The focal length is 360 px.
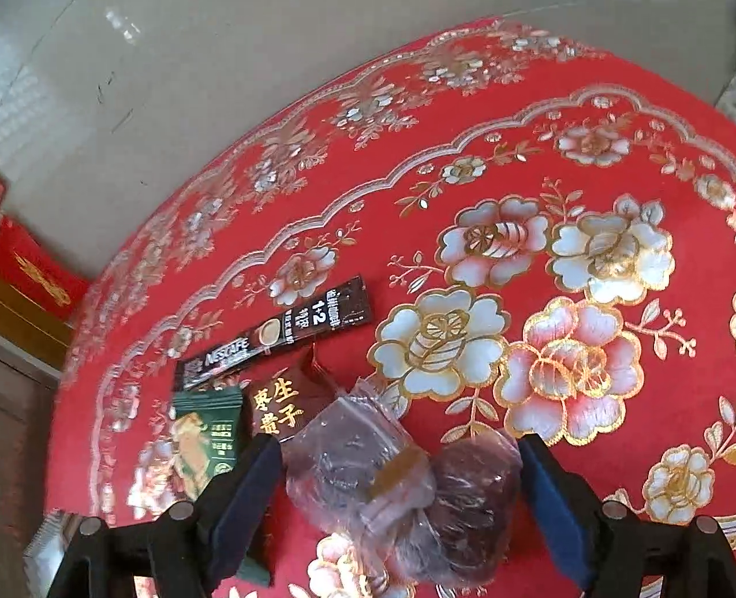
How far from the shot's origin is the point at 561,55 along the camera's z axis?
246 millimetres

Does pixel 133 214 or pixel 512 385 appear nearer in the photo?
pixel 512 385

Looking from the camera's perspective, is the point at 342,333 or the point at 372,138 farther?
the point at 372,138

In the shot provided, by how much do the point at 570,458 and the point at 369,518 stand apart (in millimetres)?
73

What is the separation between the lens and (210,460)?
141mm

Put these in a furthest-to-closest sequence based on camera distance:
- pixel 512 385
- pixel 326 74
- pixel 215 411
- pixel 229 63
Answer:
pixel 326 74 > pixel 229 63 > pixel 215 411 > pixel 512 385

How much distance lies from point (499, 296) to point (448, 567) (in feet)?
0.36

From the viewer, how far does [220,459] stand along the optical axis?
5.44 inches

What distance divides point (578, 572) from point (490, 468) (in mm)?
41

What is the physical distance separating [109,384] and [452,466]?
0.35m

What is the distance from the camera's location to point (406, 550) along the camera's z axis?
0.08 metres

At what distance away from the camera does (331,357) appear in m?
0.17

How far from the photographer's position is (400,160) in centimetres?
23.8

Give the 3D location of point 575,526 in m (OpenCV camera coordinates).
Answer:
(0.046, 0.050, 0.057)

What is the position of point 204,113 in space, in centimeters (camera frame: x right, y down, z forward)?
(-23.8, -27.2, 42.4)

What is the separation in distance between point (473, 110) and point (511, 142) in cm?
6.1

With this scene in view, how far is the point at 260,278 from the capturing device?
0.24 meters

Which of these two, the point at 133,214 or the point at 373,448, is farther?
the point at 133,214

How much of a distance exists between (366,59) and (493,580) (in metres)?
0.56

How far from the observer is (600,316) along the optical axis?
12.0cm

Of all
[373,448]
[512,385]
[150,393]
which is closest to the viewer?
[373,448]

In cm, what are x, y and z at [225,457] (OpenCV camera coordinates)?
(-6.4, 6.8, 13.7)

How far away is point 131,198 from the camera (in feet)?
1.55
